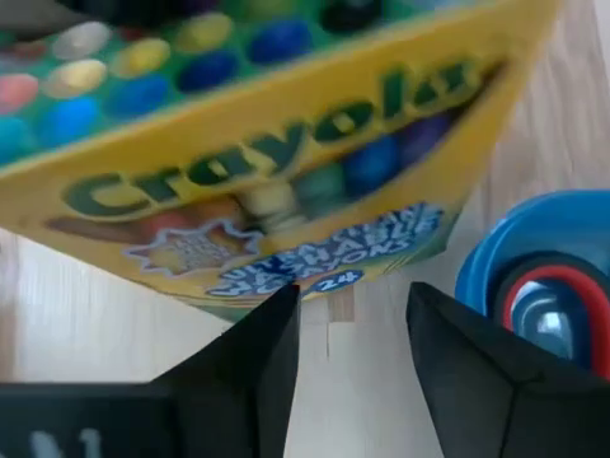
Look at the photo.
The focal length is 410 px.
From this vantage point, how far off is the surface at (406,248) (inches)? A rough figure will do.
4 inches.
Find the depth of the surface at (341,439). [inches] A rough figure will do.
5 inches.
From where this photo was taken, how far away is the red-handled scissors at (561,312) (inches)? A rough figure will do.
5 inches.
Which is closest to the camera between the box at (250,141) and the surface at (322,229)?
The box at (250,141).
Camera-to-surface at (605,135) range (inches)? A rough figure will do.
5 inches.
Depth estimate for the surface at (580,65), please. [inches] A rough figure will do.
5 inches.
